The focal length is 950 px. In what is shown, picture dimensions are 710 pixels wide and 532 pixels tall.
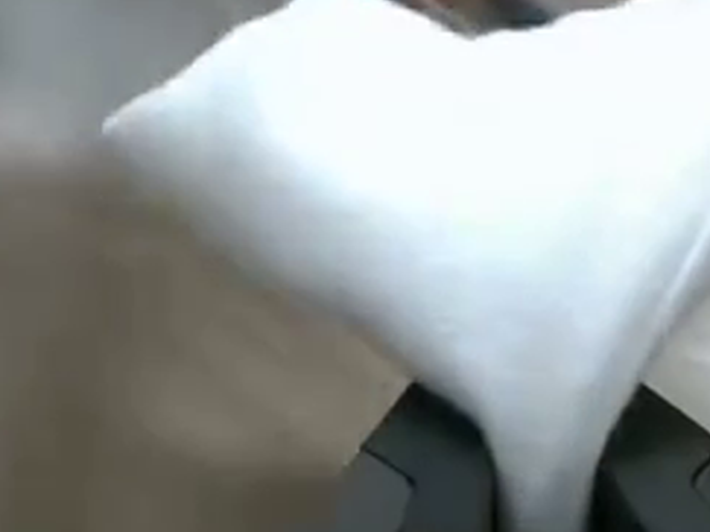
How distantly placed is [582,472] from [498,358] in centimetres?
1.3

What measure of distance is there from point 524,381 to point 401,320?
1.3cm

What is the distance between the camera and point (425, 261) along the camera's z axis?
0.087 metres

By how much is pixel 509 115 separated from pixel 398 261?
0.020 m

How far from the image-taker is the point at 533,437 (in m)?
0.077

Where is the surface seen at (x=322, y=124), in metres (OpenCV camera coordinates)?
(-0.003, -0.015, 0.097)

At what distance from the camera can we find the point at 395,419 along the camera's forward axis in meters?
0.082

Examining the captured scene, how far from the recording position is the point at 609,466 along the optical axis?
72mm

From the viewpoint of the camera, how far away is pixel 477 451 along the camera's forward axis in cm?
7.5

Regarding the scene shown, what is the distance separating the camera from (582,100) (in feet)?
0.306

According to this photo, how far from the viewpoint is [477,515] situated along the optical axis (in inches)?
2.57

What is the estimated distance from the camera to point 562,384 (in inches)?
3.11

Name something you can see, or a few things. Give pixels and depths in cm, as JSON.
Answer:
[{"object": "white garment", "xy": [515, 209], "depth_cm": 8.8}]

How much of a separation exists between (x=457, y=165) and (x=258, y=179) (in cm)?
2.0

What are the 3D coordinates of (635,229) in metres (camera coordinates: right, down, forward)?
(0.025, -0.003, 0.084)
